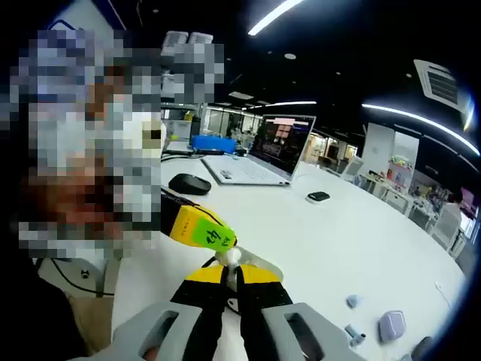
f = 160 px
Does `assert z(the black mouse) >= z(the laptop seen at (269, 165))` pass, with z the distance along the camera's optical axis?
no
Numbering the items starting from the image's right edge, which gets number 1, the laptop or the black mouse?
the laptop
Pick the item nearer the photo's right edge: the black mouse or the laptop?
the laptop
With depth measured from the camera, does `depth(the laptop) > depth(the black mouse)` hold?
yes
